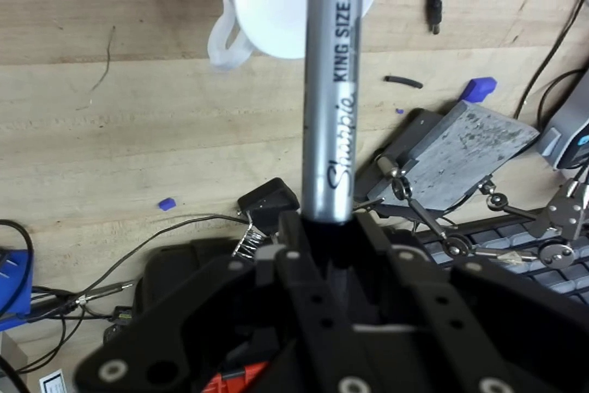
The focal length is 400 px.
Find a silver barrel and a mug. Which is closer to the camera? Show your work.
Silver barrel: pixel (333, 31), depth ~ 14.6 cm
Mug: pixel (270, 19), depth ~ 20.2 cm
Depths: 14.6 < 20.2
Closer: silver barrel
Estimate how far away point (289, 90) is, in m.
0.34
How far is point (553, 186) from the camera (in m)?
0.69
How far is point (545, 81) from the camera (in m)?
0.44
